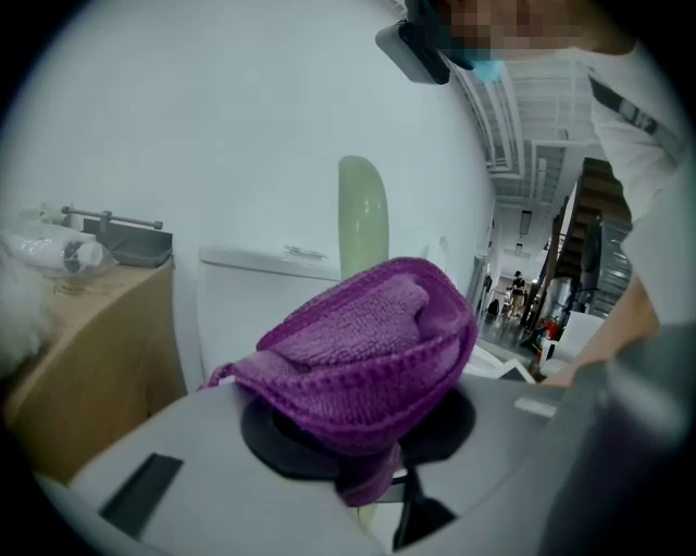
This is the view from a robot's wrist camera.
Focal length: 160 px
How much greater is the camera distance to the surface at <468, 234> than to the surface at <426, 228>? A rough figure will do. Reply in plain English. The surface at <468, 234> is more remote from the camera than the surface at <426, 228> by 57 cm.
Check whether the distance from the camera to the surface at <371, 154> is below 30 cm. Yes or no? No
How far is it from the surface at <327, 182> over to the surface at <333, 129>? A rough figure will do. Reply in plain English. The real-world distance between the surface at <327, 182> and the surface at <333, 129> is approximately 19 cm.
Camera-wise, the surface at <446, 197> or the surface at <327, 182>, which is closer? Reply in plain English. Of the surface at <446, 197> and the surface at <327, 182>, the camera is closer to the surface at <327, 182>.
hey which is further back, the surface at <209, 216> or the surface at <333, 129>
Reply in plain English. Comparing the surface at <333, 129> and the surface at <209, 216>, the more distant object is the surface at <333, 129>.
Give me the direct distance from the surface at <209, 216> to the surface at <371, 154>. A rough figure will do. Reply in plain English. The surface at <209, 216> and the surface at <371, 154> sit about 59 cm from each other.
